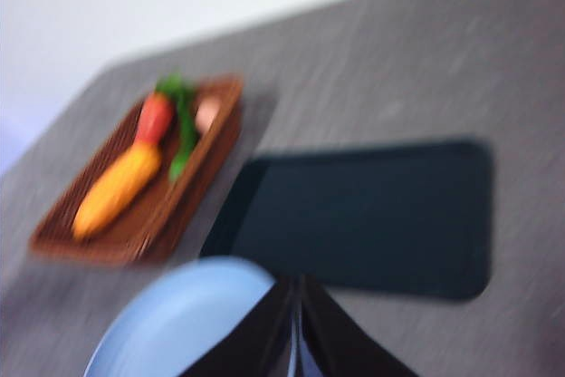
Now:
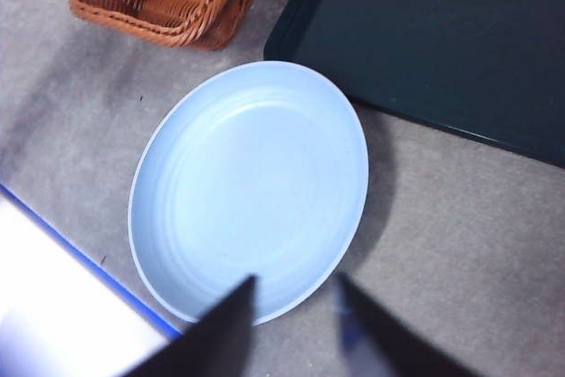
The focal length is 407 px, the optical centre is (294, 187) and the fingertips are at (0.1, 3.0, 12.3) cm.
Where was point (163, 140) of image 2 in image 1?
[111, 344]
